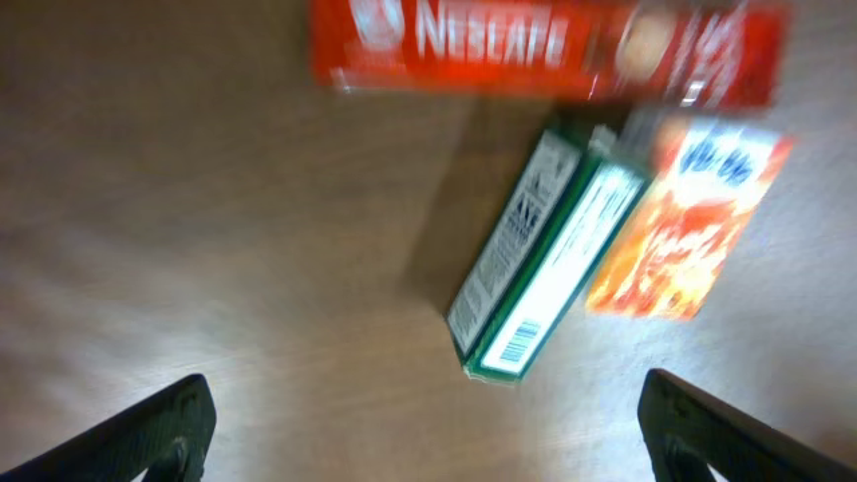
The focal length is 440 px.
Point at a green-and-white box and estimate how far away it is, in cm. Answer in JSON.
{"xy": [581, 186], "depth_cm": 13.5}
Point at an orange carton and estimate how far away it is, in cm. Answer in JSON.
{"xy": [718, 158], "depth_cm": 14.1}
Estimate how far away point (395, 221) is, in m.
0.170
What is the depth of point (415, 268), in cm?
18.0
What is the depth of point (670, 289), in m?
0.164
